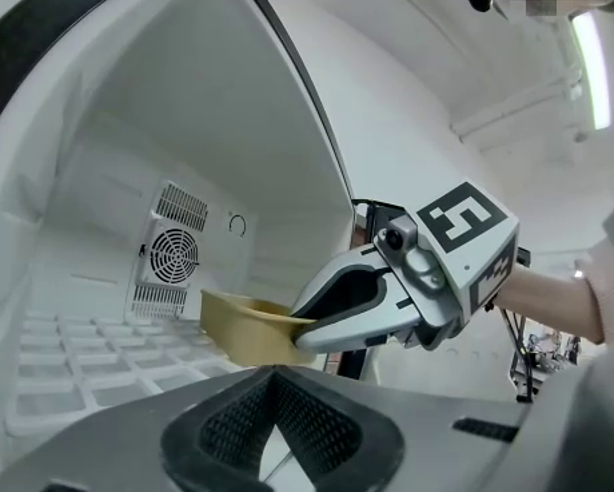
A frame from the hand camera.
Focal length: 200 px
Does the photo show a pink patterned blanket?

Nope.

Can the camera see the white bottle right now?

Nope.

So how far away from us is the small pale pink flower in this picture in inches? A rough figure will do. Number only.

Not in the image.

Looking at this photo, what's the depth of the spot at pixel (100,391) in inches? A rough figure will do. Number only.

2

Find which of the spot at pixel (136,368) and the spot at pixel (427,139) lies farther from the camera.

spot at pixel (427,139)

Locate the round fan grille with one point.

(171,261)

